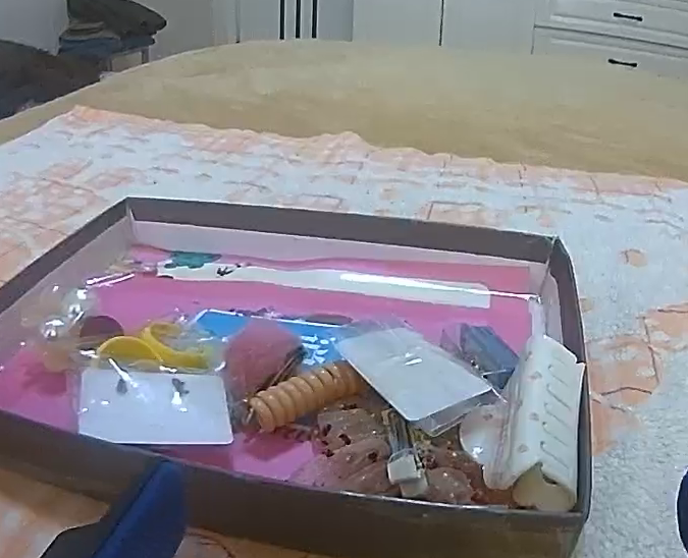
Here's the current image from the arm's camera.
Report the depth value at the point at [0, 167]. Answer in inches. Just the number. 24.4
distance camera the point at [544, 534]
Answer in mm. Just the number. 183
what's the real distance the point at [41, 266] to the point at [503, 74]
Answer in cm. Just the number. 110.7
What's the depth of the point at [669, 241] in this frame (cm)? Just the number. 44.6
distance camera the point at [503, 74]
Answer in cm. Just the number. 123.6
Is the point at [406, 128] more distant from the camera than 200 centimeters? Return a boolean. false
